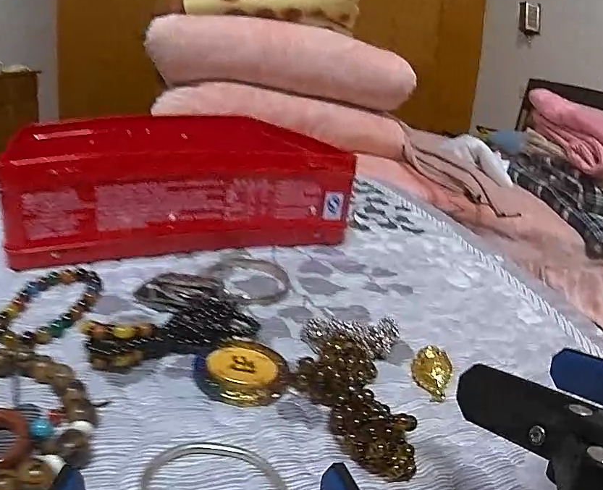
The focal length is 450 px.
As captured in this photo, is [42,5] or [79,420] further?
[42,5]

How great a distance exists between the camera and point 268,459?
136 mm

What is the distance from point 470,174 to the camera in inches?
38.96

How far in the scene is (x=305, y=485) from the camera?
0.422ft

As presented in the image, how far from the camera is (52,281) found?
0.22m

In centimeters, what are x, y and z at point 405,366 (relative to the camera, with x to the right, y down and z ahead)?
(5.1, 5.6, 20.6)

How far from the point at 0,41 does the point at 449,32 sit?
3.32 metres

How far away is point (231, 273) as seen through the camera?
264mm

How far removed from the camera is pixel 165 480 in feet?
0.39

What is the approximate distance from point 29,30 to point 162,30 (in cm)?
288.7

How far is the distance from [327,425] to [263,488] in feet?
0.13

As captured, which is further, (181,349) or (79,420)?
(181,349)

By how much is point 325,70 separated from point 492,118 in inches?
102.85

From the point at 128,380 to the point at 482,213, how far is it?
0.91 m

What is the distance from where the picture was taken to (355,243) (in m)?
0.35

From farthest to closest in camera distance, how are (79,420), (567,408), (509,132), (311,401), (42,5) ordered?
(42,5) > (509,132) > (311,401) > (79,420) > (567,408)

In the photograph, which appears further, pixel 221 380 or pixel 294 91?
pixel 294 91

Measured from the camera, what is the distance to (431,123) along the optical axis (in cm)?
346.5

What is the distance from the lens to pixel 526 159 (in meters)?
1.30

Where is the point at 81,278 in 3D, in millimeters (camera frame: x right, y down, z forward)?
(-120, 15, 224)

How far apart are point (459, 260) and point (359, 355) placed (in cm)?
20.2

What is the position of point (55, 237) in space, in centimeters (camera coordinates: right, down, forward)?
(-14.2, -1.0, 23.4)

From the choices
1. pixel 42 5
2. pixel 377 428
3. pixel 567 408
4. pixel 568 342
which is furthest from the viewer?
pixel 42 5
